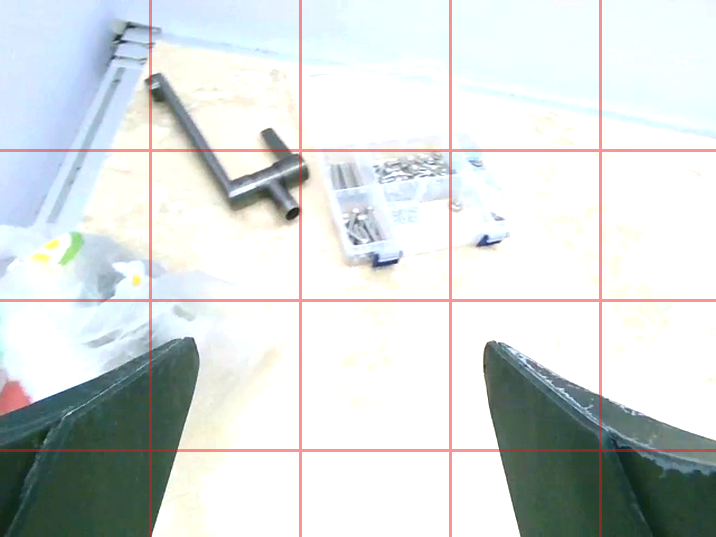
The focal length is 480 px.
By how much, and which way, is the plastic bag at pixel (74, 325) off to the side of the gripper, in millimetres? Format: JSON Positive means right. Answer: {"right_mm": -185}
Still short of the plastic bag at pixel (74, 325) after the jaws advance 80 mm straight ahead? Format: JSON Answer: {"answer": true}
